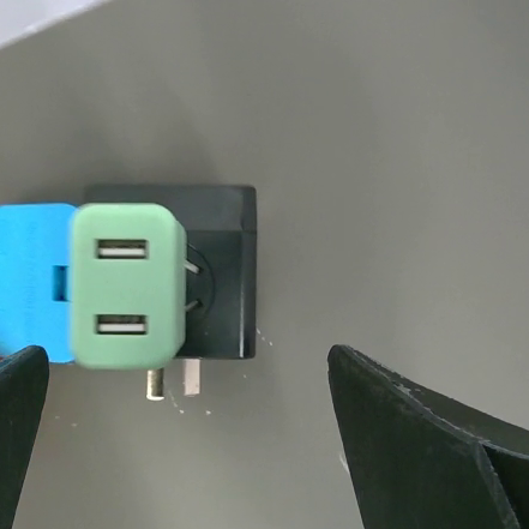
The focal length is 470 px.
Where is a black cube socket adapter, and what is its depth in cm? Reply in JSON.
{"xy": [216, 215], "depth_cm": 15.1}
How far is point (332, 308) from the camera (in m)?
0.215
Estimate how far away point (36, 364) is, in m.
0.138
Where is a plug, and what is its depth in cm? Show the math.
Pixel: (128, 246)
Edges: (128, 204), (128, 368)
Apparent size = 368 - 204 = 164 px
Physical size: about 3.8 cm
Distance from the camera = focal length * physical size / apparent size = 470 * 3.8 / 164 = 10.9 cm
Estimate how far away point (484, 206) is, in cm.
21.2
